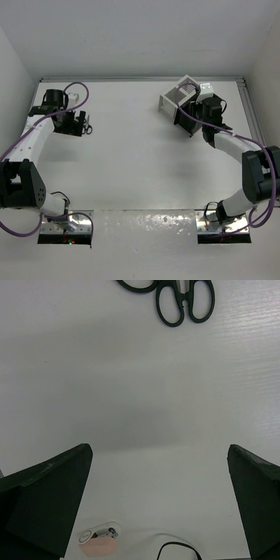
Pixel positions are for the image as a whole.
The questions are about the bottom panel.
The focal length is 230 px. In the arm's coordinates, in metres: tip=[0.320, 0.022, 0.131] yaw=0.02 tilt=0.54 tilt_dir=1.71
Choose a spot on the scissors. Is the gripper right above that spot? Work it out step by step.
Scissors: at (180, 300)
Where the gripper would land: (170, 399)
Offset right in the image ≈ 0.011 m
Offset up in the image ≈ 0.105 m
Image right, in the arm's axes = (cos(yaw), sin(yaw)) = (cos(0.02), sin(0.02)) = (1.000, 0.020)
Image up, in the arm's axes = (-sin(yaw), cos(yaw)) = (-0.020, 1.000)
Move = offset right × image right + offset up × image up = 0.011 × (1.000, 0.020) + 0.105 × (-0.020, 1.000) = (0.009, 0.105) m
Goal = tip + move = (0.320, 0.022) + (0.009, 0.105) = (0.329, 0.127) m
Length of the move = √(0.009² + 0.105²) = 0.105 m
Lined up (within 0.02 m)? 0.105 ≥ 0.02, so no
